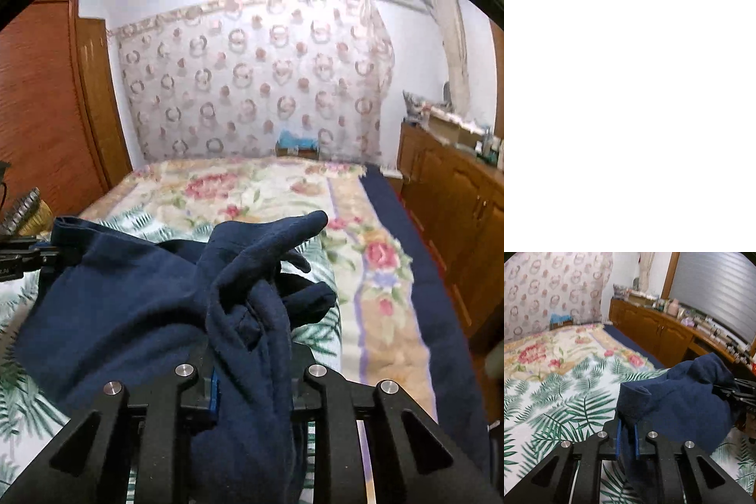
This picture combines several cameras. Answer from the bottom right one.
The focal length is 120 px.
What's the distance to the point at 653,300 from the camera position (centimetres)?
140.7 cm
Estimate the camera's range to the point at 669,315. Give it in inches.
52.0 in
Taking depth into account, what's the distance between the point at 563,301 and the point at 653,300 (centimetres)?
127.8 cm
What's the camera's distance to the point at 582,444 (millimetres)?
68 mm
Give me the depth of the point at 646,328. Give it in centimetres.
142.9 cm
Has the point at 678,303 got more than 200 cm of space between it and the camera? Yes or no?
No
